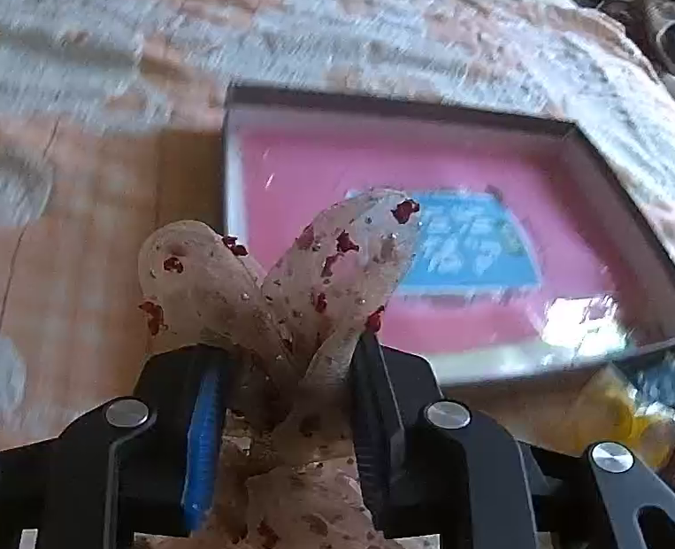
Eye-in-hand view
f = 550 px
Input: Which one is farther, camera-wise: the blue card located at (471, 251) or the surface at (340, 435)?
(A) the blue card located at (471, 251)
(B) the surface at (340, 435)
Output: (A)
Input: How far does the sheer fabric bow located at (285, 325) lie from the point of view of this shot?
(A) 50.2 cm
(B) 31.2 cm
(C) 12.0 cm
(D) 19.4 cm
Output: (C)
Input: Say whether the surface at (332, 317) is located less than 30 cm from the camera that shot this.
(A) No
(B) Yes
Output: (B)
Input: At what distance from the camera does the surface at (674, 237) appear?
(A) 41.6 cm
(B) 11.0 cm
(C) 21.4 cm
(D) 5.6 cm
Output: (A)
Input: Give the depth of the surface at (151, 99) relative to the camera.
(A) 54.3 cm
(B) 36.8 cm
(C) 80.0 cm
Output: (B)
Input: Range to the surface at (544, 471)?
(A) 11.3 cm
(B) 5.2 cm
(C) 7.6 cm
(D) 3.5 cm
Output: (C)
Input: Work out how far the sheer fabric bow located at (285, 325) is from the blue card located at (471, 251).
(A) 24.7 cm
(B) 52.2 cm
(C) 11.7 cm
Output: (A)
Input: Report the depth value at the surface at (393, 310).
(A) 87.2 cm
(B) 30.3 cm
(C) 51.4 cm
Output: (B)
